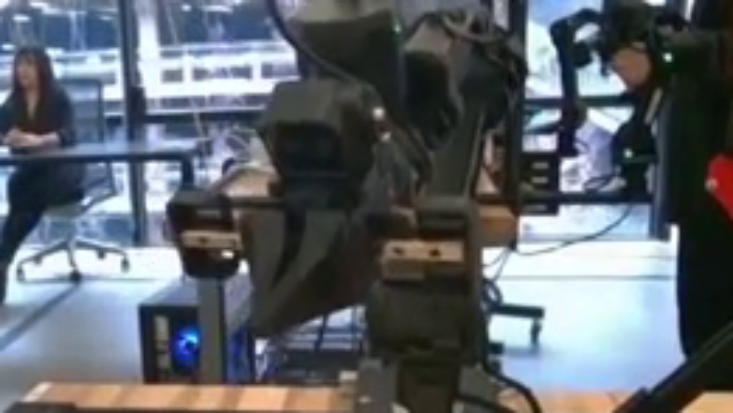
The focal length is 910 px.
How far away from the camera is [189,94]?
4.881 meters

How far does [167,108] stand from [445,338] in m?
4.361

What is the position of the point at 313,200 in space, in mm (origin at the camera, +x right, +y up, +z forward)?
(-31, 3, 515)

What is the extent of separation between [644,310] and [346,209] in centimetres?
388.6

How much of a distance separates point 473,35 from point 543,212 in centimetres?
165.6

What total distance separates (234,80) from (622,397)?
13.750ft

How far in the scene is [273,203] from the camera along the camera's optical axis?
520 millimetres

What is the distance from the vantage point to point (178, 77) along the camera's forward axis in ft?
15.975

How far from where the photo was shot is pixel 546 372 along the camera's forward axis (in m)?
3.380

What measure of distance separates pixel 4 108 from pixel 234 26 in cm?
126.6

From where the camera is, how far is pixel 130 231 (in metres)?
4.852

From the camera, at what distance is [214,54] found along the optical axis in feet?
15.955

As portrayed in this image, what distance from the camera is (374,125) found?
0.512m

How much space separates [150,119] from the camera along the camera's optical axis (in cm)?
489.5

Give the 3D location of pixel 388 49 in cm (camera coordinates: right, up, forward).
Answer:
(1.0, 8.9, 54.4)

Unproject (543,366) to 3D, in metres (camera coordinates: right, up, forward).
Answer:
(0.638, -0.595, 3.450)

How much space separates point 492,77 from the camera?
0.819m

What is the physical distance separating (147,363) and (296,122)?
2.294 m
